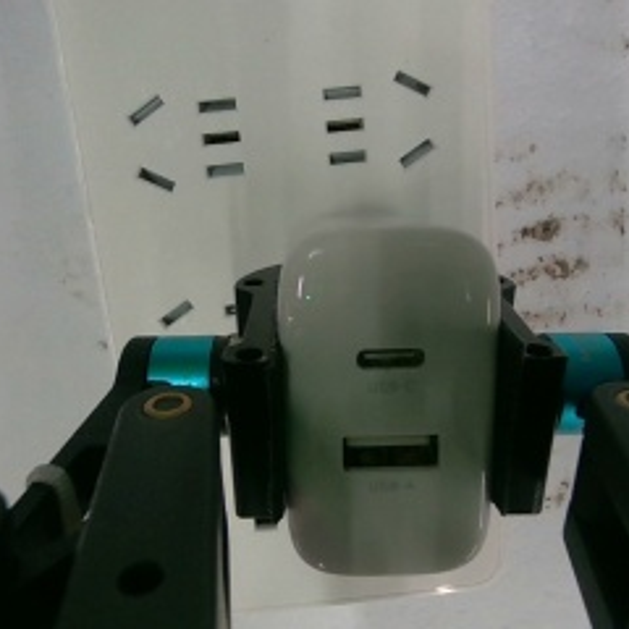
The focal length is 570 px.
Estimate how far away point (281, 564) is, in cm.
13.6
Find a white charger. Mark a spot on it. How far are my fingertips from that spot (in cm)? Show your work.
Where the fingertips would meet: pixel (358, 347), depth: about 11.2 cm
White charger: pixel (389, 289), depth: about 8.5 cm
Forward = object depth - fingertip depth = 8.5 - 11.2 = -2.7 cm
Right of the fingertips: about 0.2 cm
Down from the fingertips: about -1.0 cm
Distance = sqrt(forward^2 + right^2 + down^2) = sqrt((-2.7)^2 + 0.2^2 + (-1.0)^2) = 2.9 cm
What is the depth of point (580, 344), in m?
0.091
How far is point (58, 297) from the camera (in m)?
0.150
